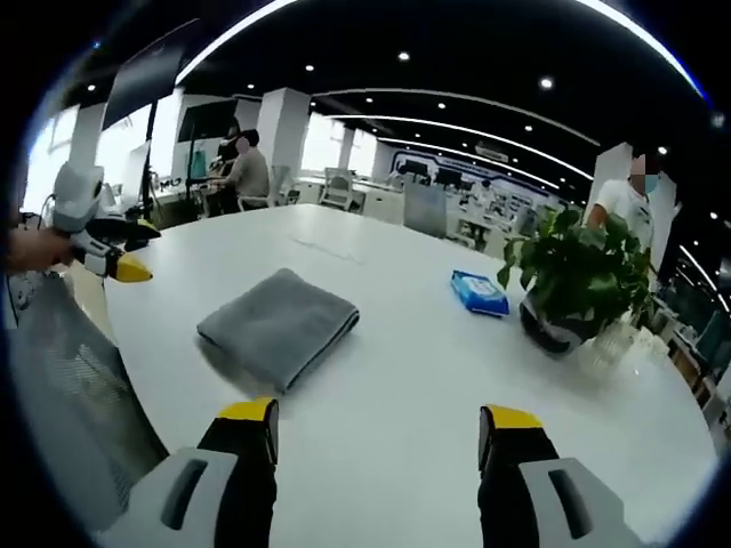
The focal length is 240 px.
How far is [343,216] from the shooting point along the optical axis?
3.796 ft

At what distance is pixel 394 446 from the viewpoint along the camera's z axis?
0.201 meters

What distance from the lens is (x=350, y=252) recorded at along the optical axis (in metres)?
0.681

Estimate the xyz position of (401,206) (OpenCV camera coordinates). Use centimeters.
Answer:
(31.4, -96.6, 270.7)

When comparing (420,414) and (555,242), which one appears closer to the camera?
(420,414)

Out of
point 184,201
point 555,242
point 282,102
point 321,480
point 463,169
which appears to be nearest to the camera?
point 321,480

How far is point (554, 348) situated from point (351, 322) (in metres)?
0.418

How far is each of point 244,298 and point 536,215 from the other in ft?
12.058

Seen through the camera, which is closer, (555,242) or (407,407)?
(407,407)

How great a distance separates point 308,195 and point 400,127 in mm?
3489

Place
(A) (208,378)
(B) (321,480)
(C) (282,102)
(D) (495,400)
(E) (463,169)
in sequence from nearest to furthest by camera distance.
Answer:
1. (B) (321,480)
2. (A) (208,378)
3. (D) (495,400)
4. (C) (282,102)
5. (E) (463,169)

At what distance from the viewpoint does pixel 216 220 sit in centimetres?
76.3

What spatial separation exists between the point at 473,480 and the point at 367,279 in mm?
448

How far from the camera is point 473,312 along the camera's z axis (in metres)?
0.498

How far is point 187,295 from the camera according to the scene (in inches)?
13.22

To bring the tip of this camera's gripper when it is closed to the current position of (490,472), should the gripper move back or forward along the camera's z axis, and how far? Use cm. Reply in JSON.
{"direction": "back", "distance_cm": 6.8}

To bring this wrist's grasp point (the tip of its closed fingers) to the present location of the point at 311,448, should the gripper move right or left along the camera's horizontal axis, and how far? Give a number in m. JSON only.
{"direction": "left", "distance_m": 0.071}

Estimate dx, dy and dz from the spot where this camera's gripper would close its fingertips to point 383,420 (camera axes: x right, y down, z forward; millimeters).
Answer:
(-2, 87, 101)

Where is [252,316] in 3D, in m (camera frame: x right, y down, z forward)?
(-0.168, 0.040, 0.299)

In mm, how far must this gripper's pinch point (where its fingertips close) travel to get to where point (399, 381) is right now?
172

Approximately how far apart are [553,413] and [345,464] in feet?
0.990

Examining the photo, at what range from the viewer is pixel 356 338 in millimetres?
349

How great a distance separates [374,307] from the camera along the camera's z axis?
43.8cm

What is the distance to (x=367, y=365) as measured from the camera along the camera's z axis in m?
0.302

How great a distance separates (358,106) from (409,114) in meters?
1.079

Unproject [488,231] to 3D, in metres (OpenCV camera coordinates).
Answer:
(1.305, -0.653, 2.493)

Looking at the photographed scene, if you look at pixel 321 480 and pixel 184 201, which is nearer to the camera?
pixel 321 480
